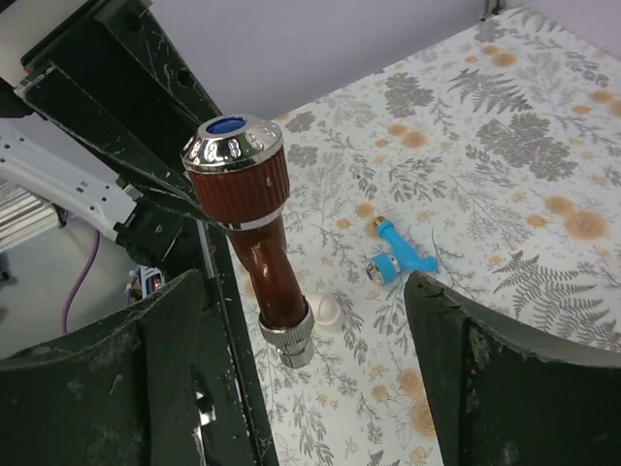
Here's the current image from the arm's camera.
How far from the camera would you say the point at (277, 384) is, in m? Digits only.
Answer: 0.486
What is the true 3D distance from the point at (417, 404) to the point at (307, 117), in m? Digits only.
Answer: 0.548
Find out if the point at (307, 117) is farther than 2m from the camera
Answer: no
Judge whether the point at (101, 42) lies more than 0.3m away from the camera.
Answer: no
